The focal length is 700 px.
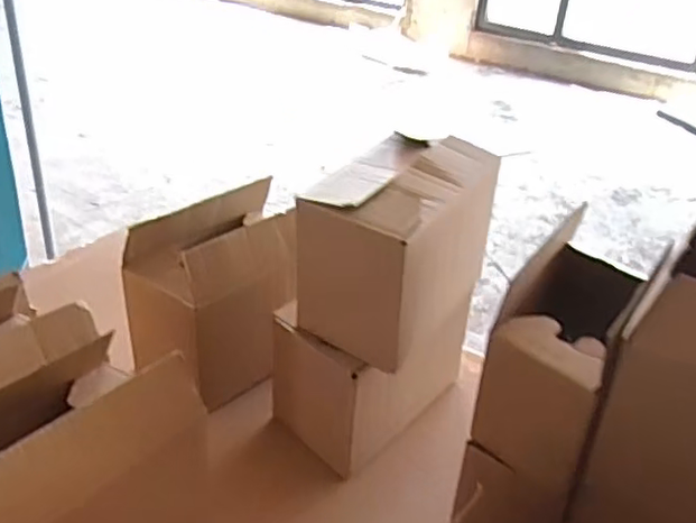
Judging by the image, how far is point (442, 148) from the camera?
0.77 m

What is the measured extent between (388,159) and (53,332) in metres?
0.39

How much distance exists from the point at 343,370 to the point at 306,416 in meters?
0.11

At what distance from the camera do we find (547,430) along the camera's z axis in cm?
60.4

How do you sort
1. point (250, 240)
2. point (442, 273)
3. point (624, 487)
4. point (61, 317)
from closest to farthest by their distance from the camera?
point (624, 487), point (61, 317), point (442, 273), point (250, 240)

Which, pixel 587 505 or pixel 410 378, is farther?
pixel 410 378

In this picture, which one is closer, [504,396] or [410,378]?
[504,396]

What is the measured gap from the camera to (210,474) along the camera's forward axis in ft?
2.44

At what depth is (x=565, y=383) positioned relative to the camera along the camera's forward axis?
57.3 centimetres

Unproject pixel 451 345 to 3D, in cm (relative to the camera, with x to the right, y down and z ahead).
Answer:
(12.6, 10.2, 85.9)

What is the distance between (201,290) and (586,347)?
1.376 ft

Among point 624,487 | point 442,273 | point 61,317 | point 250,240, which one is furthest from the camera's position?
point 250,240

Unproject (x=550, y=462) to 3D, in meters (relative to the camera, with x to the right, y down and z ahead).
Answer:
(0.177, 0.176, 0.614)

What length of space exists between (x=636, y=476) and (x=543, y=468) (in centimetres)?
7.6

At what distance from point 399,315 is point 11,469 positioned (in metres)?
0.35

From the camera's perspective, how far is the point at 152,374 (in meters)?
0.60

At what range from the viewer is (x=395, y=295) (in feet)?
2.18

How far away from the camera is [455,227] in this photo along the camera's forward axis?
28.63 inches

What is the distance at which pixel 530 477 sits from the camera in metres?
0.63

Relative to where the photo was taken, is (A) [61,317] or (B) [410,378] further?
(B) [410,378]

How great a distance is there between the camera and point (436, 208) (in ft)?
2.19

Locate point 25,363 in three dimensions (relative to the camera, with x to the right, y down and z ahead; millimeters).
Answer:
(-292, 92, 636)

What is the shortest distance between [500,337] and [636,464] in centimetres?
15.0
